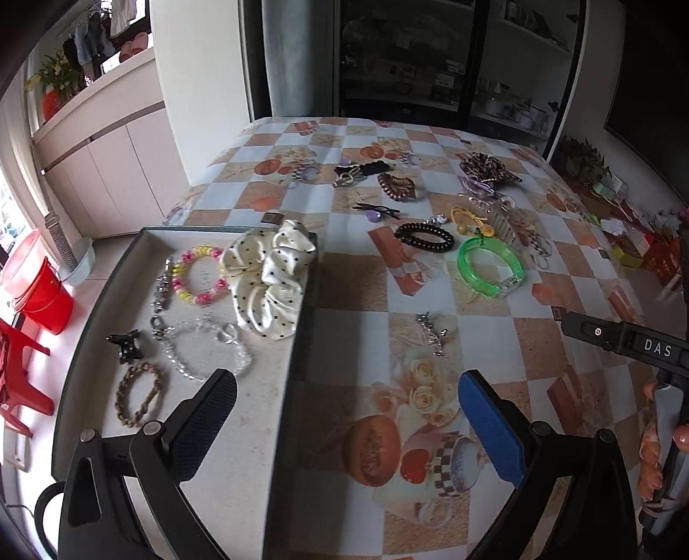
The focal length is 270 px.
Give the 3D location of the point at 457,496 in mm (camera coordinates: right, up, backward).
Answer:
(82, -154, -132)

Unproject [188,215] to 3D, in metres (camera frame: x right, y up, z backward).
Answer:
(-0.209, 0.089, -0.308)

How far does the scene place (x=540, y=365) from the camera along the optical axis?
0.192m

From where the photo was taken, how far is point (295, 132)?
48.3 centimetres

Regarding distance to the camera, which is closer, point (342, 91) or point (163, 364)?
point (163, 364)

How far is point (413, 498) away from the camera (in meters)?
0.135

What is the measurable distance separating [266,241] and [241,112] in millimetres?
580

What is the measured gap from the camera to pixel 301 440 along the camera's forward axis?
163mm

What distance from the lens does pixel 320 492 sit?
139 mm

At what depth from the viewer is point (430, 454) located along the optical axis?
155 millimetres

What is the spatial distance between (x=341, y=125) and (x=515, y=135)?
2.774 ft

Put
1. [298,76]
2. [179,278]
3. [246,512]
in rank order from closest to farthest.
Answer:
[246,512] → [179,278] → [298,76]

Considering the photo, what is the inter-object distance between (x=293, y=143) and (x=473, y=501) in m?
0.557

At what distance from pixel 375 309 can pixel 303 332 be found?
6.6 cm

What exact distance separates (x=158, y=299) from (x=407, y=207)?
0.996ft

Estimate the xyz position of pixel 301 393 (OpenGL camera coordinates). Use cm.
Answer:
(-3.2, -8.4, -18.5)

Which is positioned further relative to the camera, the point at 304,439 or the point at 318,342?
the point at 318,342

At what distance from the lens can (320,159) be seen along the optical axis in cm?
40.5

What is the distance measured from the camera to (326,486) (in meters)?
0.142

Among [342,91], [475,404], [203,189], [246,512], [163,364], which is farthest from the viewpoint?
[342,91]

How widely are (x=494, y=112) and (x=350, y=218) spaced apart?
0.970m

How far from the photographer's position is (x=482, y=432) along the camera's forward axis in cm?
7.5
